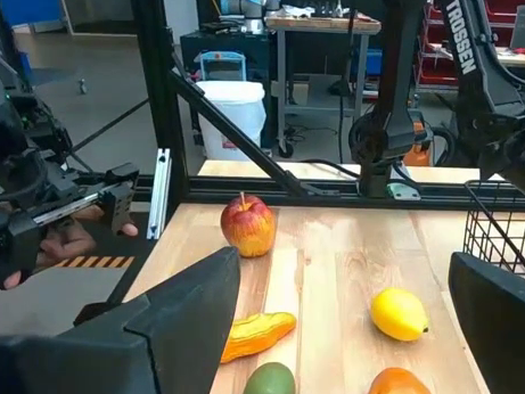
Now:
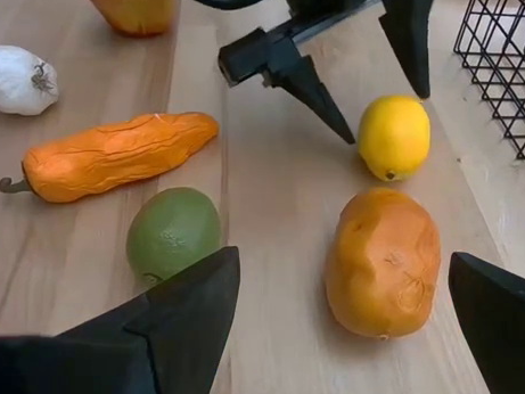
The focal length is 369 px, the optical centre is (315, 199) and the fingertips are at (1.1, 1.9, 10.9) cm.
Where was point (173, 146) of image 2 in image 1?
[269, 334]
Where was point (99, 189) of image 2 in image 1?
[226, 360]
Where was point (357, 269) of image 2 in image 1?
out of view
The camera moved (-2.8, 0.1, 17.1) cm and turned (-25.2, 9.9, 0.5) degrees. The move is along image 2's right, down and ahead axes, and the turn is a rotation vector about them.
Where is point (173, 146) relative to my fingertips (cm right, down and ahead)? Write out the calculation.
Same point in image 1: (269, 334)
Lens distortion: small
Corrected for the turn = (269, 334) rotated by (25.2, -9.9, -0.5) degrees = (206, 168)
Shift in x = 206 - 173 = 33 px
Pixels from centre = 206 - 315 = -109 px
Depth = (focal length * move right - pixels from centre * move ahead) / shift = (369 * (-2.8) - (-109) * 17.1) / 33 = (-1033.2 - (-1863.9)) / 33 = 830.7 / 33 = 25.2 cm
Right of the camera = (x - centre x) * depth / focal length = (173 - 315) * 25.2 / 369 = -9.7 cm
Down from the camera = (y - centre y) * depth / focal length = (146 - 199) * 25.2 / 369 = -3.6 cm
From the fingertips = (right, down, depth) - fingertips = (-9.7, -3.6, 25.2) - (1.1, 1.9, 10.9) = (-10.8, -5.5, 14.3) cm
Would closing now pinch that exact spot? no
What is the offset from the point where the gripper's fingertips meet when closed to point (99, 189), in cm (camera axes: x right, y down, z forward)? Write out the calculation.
Same point in image 1: (226, 360)
Lens distortion: small
Corrected for the turn = (226, 360) rotated by (25.2, -9.9, -0.5) degrees = (166, 193)
Shift in x = 166 - 99 = 67 px
Pixels from centre = 166 - 315 = -149 px
Depth = (focal length * move right - pixels from centre * move ahead) / shift = (369 * (-2.8) - (-149) * 17.1) / 67 = (-1033.2 - (-2547.9)) / 67 = 1514.7 / 67 = 22.6 cm
Right of the camera = (x - centre x) * depth / focal length = (99 - 315) * 22.6 / 369 = -13.2 cm
Down from the camera = (y - centre y) * depth / focal length = (189 - 199) * 22.6 / 369 = -0.6 cm
From the fingertips = (right, down, depth) - fingertips = (-13.2, -0.6, 22.6) - (1.1, 1.9, 10.9) = (-14.3, -2.5, 11.7) cm
Would closing now pinch that exact spot? no
